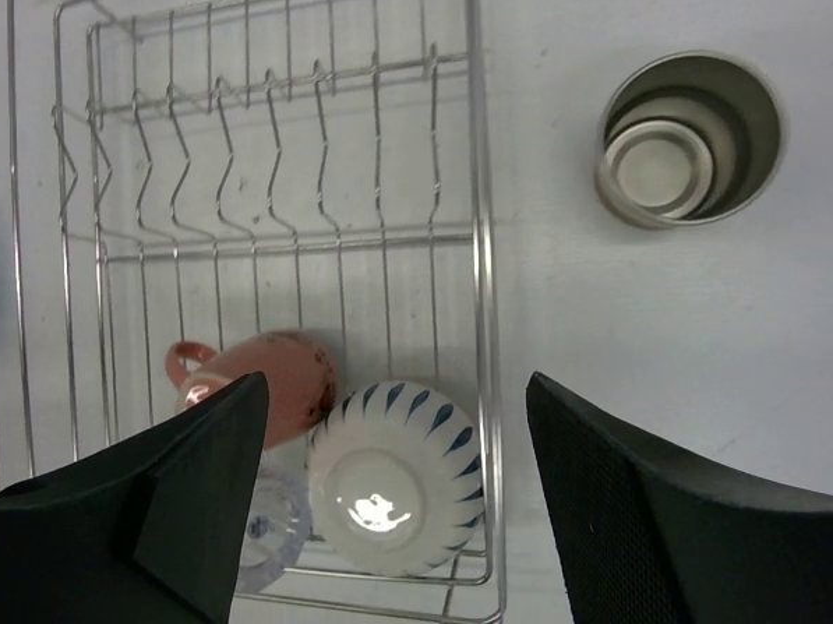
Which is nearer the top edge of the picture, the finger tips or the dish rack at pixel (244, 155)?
the dish rack at pixel (244, 155)

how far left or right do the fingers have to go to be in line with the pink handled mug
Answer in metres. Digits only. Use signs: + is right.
-0.056

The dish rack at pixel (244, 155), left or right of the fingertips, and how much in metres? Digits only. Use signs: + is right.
-0.109

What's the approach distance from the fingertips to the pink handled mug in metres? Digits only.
0.088

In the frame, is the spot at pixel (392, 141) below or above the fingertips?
above

